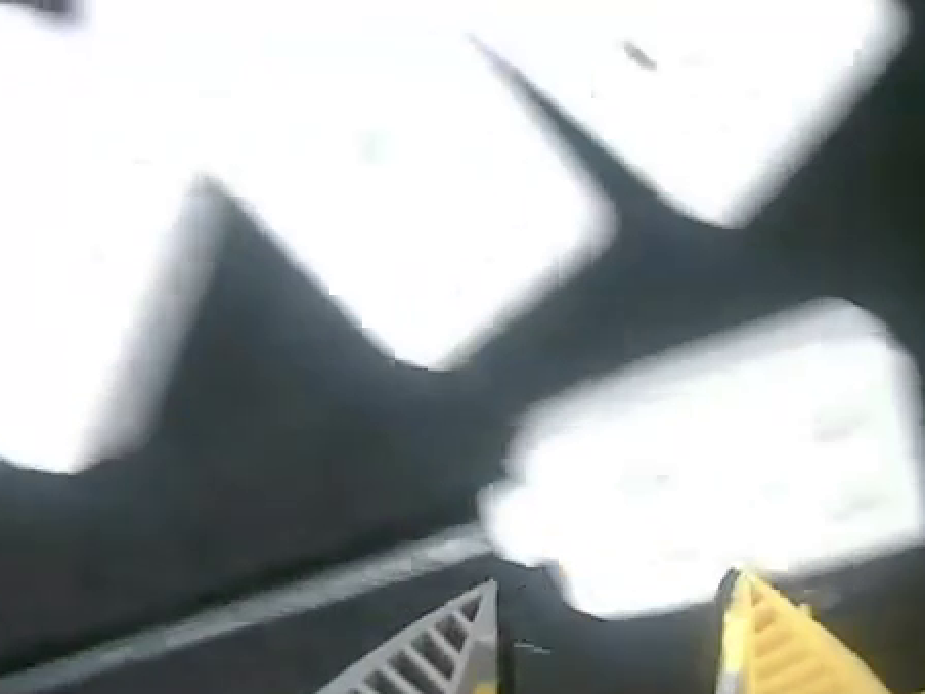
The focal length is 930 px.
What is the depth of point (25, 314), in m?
0.109
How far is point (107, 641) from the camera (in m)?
0.148
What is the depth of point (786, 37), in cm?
10.1
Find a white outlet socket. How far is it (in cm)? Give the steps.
Position in the image: (729, 463)
Opposite edges: (488, 531), (921, 408)
Size in pixels = sqrt((921 - 488)**2 + (531 - 408)**2) = 450 px
Actual size ~ 6.6 cm
Distance from the camera = focal length * actual size / size in pixels = 930 * 6.6 / 450 = 13.6 cm
